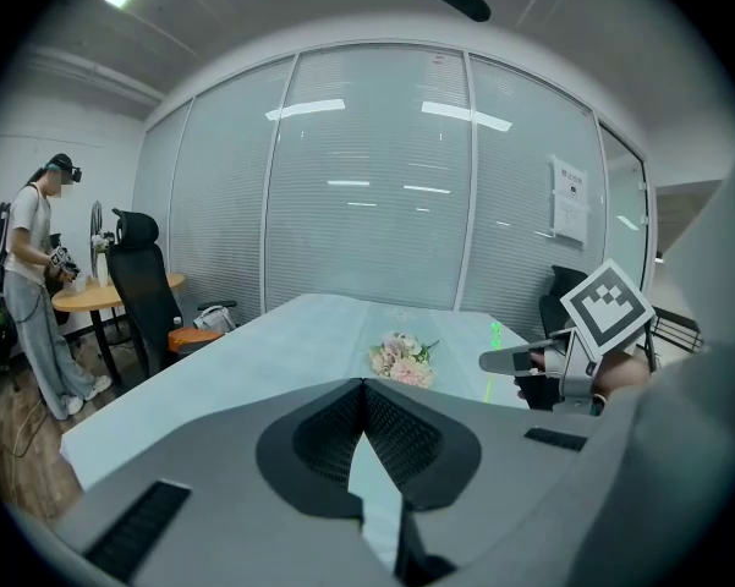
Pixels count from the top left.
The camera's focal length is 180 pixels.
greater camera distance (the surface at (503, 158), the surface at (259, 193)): surface at (259, 193)
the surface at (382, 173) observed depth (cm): 81.4
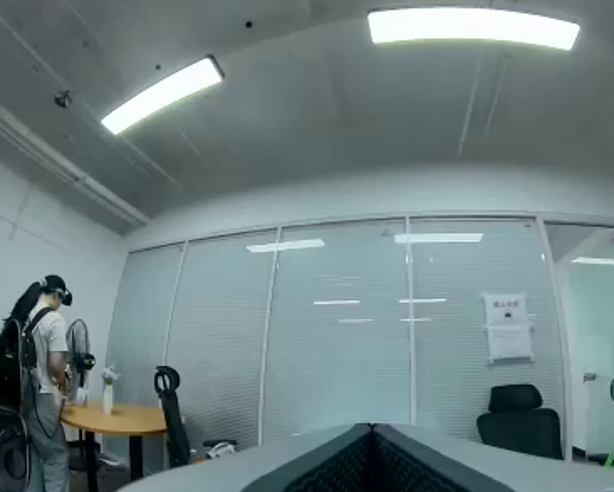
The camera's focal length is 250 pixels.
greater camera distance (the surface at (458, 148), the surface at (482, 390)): surface at (458, 148)
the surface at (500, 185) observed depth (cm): 181.7
